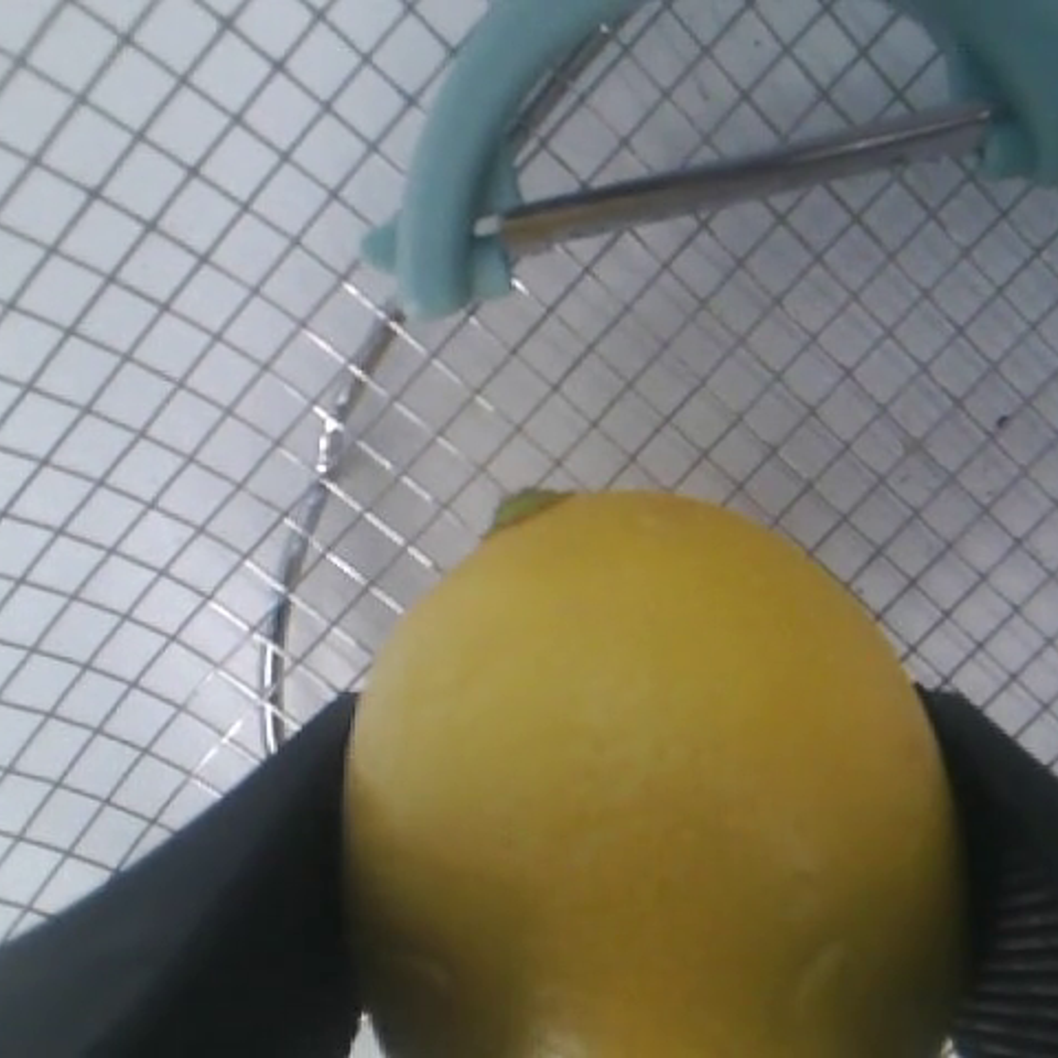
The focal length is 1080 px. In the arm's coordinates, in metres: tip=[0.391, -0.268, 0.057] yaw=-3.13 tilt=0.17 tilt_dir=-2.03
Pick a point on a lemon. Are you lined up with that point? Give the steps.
Lemon: at (649, 772)
Spot straight below the gripper: (650, 768)
Gap right in the picture ≈ -0.003 m
Gap up in the picture ≈ 0.018 m
Picture right, in the arm's axes = (cos(yaw), sin(yaw)) = (cos(-3.13), sin(-3.13)) = (-1.000, -0.012)
Picture up, in the arm's axes = (-sin(yaw), cos(yaw)) = (0.012, -1.000)
Move = gap right · picture right + gap up · picture up = -0.003 · (-1.000, -0.012) + 0.018 · (0.012, -1.000) = (0.003, -0.018) m
Goal = tip + move = (0.391, -0.268) + (0.003, -0.018) = (0.394, -0.286) m
Distance to move = √(0.003² + (-0.018)²) = 0.018 m
Lined up (within 0.02 m)? 0.018 < 0.02, so yes
